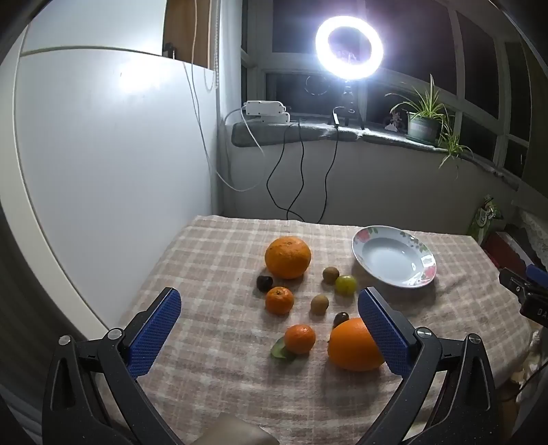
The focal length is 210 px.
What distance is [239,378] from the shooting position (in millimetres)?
195

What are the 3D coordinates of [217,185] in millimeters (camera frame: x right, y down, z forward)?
(-183, -147, 704)

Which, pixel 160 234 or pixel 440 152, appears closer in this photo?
pixel 160 234

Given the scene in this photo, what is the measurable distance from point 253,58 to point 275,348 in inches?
57.70

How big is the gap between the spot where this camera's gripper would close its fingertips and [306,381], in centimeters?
15.8

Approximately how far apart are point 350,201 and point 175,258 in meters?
0.612

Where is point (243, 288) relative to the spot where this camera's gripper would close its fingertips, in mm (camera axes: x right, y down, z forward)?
(-42, 60, 186)

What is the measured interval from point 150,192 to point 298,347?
0.360 meters

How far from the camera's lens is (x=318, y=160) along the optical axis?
25.73 inches

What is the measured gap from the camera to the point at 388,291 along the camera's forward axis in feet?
0.992

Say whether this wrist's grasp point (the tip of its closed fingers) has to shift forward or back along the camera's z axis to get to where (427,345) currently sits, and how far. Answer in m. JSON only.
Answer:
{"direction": "back", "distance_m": 0.078}

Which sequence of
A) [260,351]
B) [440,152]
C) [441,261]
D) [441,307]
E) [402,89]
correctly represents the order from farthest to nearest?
[402,89] > [440,152] > [441,261] > [441,307] > [260,351]

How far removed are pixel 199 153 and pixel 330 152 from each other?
0.408 metres

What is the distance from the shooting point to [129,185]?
0.289 metres

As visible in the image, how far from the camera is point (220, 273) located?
13.59 inches

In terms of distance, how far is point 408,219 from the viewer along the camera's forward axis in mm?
733

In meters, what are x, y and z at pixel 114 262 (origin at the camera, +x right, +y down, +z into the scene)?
(-0.243, 0.054, 0.262)

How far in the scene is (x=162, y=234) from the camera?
0.399m

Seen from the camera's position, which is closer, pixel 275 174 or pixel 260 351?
pixel 260 351

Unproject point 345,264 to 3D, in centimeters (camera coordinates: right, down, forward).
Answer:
(13.6, 6.7, 36.3)

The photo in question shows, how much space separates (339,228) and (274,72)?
1.231 metres

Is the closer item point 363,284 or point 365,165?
point 363,284

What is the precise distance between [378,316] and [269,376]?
0.182 meters

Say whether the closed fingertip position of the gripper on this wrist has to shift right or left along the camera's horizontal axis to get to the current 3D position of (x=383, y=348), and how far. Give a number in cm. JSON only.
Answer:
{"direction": "right", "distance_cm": 5.0}

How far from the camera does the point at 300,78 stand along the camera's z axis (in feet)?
3.751

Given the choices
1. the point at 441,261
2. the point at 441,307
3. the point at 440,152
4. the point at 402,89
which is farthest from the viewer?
the point at 402,89

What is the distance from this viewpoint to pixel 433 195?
0.662 metres
